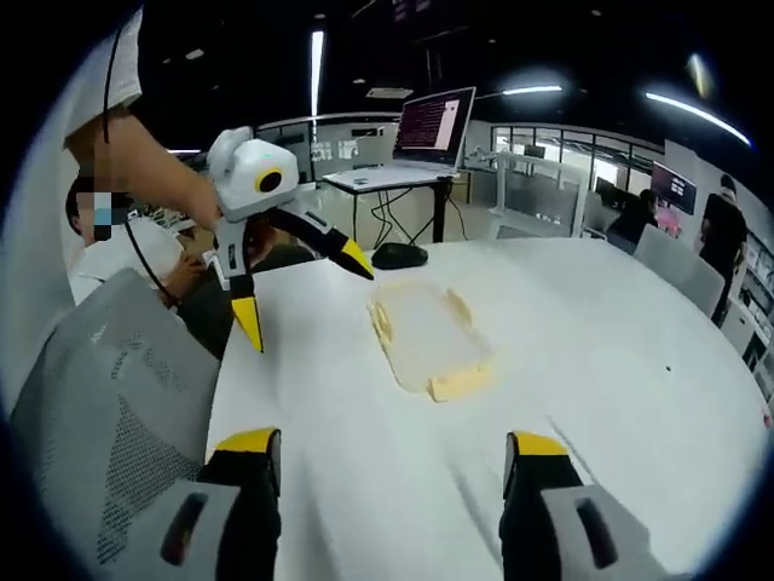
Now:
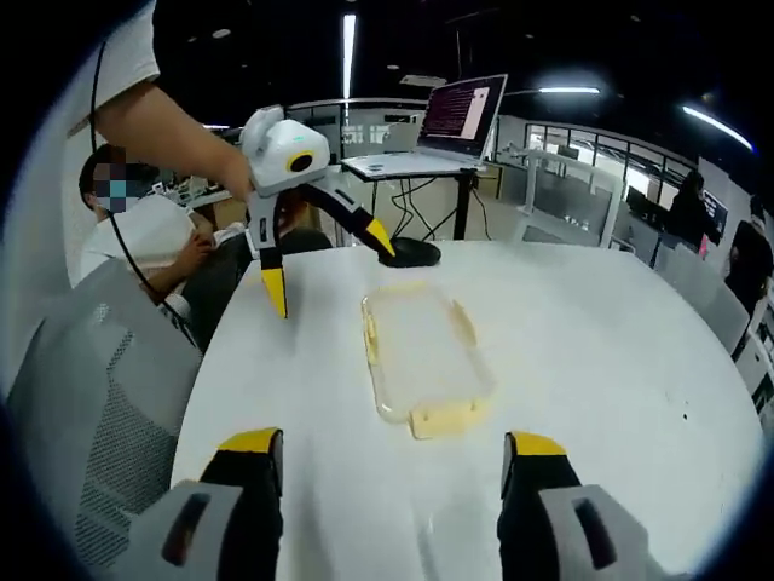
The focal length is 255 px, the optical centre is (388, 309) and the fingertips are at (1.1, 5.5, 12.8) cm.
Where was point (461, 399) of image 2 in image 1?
[468, 365]
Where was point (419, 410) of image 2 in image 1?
[436, 377]
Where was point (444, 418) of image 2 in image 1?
[457, 381]
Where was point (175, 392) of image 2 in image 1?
[193, 407]
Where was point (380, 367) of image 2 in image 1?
[393, 347]
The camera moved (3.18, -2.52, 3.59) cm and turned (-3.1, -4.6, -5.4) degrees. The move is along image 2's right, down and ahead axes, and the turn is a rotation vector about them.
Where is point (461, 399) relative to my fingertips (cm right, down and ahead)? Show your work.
In image 1: (468, 365)
Lens distortion: small
Without the rotation = (468, 365) rotated by (3.1, 4.6, 5.4) degrees = (485, 360)
Disparity in y = 360 - 399 = -39 px
Pixels from centre = 360 - 309 = 51 px
Depth = (focal length * move down - pixels from centre * move ahead) / disparity = (255 * (-2.52) - 51 * 3.59) / (-39) = (-642.6 - 183.09) / (-39) = -825.69 / (-39) = 21.2 cm
Right of the camera ≈ 6.5 cm
Down from the camera ≈ 8.0 cm
From the fingertips = (right, down, depth) - fingertips = (6.5, 8.0, 21.2) - (1.1, 5.5, 12.8) = (5.4, 2.5, 8.4) cm
Between the fingers? no
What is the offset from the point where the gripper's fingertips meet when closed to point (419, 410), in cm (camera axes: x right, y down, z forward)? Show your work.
In image 1: (436, 377)
Lens distortion: too large to triangulate
Depth by eye ≈ 19.2 cm
Right of the camera ≈ 2.4 cm
Down from the camera ≈ 8.1 cm
From the fingertips = (right, down, depth) - fingertips = (2.4, 8.1, 19.2) - (1.1, 5.5, 12.8) = (1.3, 2.6, 6.4) cm
Between the fingers? no
